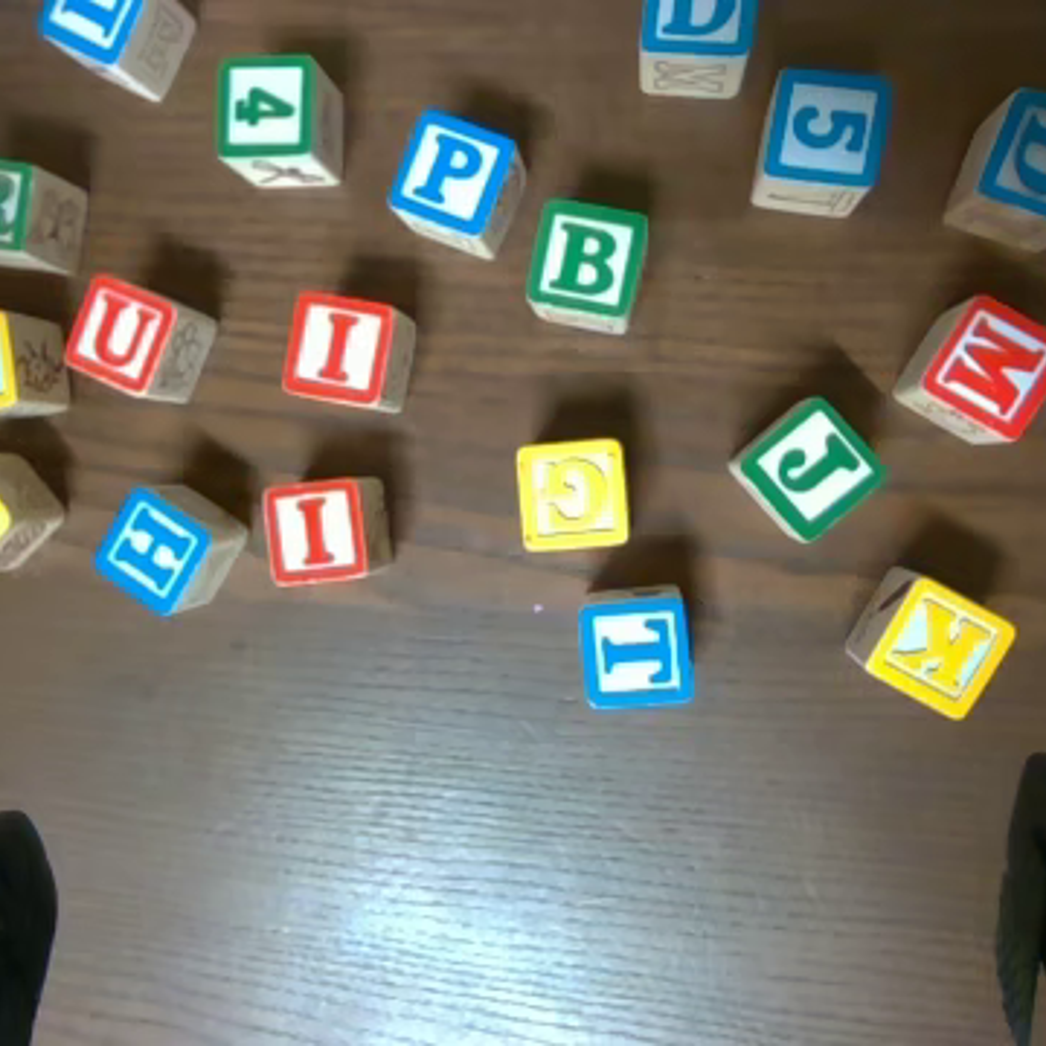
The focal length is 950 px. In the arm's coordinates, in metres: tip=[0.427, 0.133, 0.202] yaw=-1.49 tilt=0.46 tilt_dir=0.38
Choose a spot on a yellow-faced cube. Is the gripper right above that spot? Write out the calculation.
Yellow-faced cube: pixel (570, 475)
Spot straight below the gripper: (593, 646)
Error right in the image ≈ -0.006 m
Error up in the image ≈ 0.049 m
Image right, in the arm's axes = (cos(yaw), sin(yaw)) = (cos(-1.49), sin(-1.49)) = (0.081, -0.997)
Image up, in the arm's axes = (-sin(yaw), cos(yaw)) = (0.997, 0.081)
Move = error right × image right + error up × image up = -0.006 × (0.081, -0.997) + 0.049 × (0.997, 0.081) = (0.048, 0.010) m
Goal = tip + move = (0.427, 0.133) + (0.048, 0.010) = (0.475, 0.143) m
Distance to move = √(0.048² + 0.010²) = 0.049 m
Lined up (within 0.02 m)? 0.049 ≥ 0.02, so no
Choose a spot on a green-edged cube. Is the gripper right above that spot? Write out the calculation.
Green-edged cube: pixel (597, 236)
Spot straight below the gripper: (593, 646)
Error right in the image ≈ 0.001 m
Error up in the image ≈ 0.116 m
Image right, in the arm's axes = (cos(yaw), sin(yaw)) = (cos(-1.49), sin(-1.49)) = (0.081, -0.997)
Image up, in the arm's axes = (-sin(yaw), cos(yaw)) = (0.997, 0.081)
Move = error right × image right + error up × image up = 0.001 × (0.081, -0.997) + 0.116 × (0.997, 0.081) = (0.116, 0.008) m
Goal = tip + move = (0.427, 0.133) + (0.116, 0.008) = (0.543, 0.141) m
Distance to move = √(0.116² + 0.008²) = 0.116 m
Lined up (within 0.02 m)? 0.116 ≥ 0.02, so no
